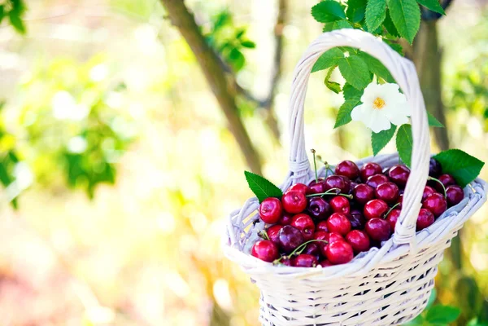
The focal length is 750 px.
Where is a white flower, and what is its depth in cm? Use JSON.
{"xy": [381, 107], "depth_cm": 69.0}
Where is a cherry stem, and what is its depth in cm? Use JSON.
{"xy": [298, 249], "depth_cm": 68.3}
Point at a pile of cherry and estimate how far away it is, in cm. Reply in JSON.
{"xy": [346, 213], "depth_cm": 71.1}
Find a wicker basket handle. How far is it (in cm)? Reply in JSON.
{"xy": [413, 100], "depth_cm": 61.4}
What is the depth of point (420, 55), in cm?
97.3
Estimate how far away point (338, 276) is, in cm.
62.8
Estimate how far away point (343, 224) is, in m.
0.686
